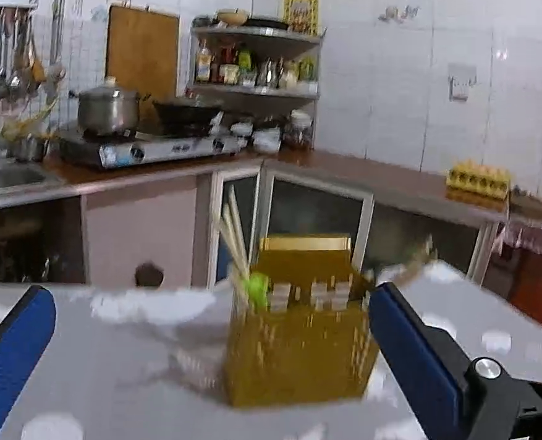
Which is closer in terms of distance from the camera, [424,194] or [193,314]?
[193,314]

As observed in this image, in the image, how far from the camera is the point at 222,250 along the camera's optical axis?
5.633 feet

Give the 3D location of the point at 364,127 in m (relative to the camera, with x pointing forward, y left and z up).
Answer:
(2.027, -0.524, 0.495)

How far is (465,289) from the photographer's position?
2.204ft

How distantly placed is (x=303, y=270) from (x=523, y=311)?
1.485m

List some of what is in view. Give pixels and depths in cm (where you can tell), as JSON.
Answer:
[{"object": "egg tray", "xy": [479, 177], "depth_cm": 147.7}, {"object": "kitchen counter", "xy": [383, 174]}, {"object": "yellow slotted utensil holder", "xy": [300, 344], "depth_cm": 35.1}, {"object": "gas stove", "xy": [148, 149], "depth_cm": 129.0}, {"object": "grey table", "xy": [99, 412], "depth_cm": 32.0}]

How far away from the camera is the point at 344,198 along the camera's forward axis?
1579 mm

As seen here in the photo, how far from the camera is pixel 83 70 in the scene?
144.5cm

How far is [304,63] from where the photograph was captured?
2.088m

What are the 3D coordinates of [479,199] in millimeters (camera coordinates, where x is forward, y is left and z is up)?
(1408, -867, 63)

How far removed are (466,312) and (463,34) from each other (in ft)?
5.207

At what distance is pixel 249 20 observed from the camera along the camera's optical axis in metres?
1.849

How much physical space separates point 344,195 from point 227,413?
129.3 cm

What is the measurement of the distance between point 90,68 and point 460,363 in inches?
70.14

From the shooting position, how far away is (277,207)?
180.4 cm

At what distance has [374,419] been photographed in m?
0.368

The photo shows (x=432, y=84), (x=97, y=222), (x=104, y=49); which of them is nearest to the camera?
(x=97, y=222)

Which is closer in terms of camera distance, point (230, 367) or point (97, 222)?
point (230, 367)
